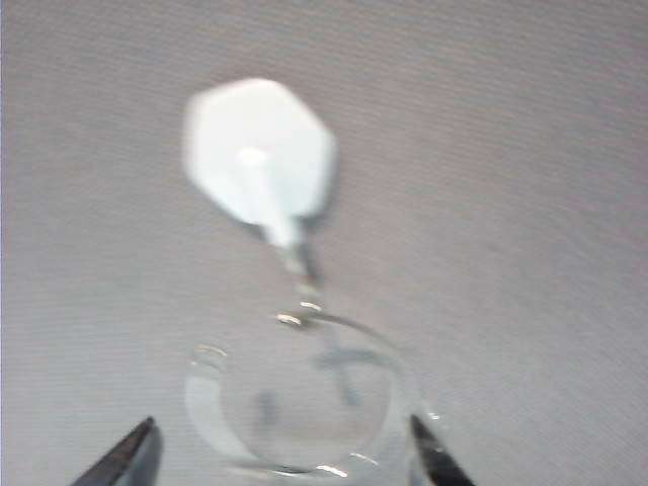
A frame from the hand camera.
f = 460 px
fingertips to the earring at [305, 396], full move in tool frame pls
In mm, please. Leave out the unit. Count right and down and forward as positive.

2, 23, 25

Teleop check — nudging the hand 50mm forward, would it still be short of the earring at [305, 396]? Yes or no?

No.

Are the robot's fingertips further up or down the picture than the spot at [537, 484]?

Up.

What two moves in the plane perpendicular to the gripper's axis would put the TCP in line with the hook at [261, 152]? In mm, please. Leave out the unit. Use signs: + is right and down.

-7, -46

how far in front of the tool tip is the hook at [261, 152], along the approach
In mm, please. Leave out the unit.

33

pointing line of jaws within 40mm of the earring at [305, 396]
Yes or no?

Yes.

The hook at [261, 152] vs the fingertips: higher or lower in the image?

Higher.

